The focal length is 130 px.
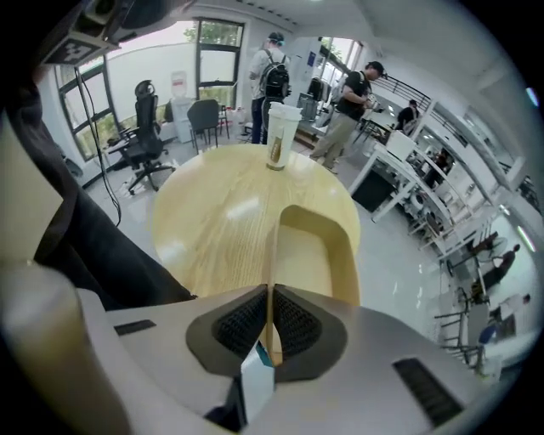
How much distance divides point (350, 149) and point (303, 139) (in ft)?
4.233

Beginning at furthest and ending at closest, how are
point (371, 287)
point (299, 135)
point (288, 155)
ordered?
1. point (299, 135)
2. point (371, 287)
3. point (288, 155)

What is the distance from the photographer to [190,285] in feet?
0.597

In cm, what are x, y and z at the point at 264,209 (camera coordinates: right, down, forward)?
(-1.6, -2.6, 30.4)

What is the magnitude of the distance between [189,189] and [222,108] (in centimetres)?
264.6

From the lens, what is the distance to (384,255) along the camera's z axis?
1.172 metres

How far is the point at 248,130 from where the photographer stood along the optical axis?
236.9cm

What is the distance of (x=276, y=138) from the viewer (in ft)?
1.017

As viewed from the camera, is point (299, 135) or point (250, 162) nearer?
point (250, 162)

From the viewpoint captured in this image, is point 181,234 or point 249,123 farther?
point 249,123

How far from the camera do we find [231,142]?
208.5 centimetres

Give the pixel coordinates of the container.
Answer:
[312, 246]

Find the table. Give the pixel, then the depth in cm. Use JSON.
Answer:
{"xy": [217, 217], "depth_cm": 27.1}

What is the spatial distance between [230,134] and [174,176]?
2.596 meters

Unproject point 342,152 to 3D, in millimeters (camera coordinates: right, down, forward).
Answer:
(1649, -1563, 2517)

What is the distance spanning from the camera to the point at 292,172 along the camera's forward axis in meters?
0.419

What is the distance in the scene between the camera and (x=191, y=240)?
0.228 m

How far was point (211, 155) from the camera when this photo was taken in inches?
16.30

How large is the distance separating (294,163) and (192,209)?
1.244ft
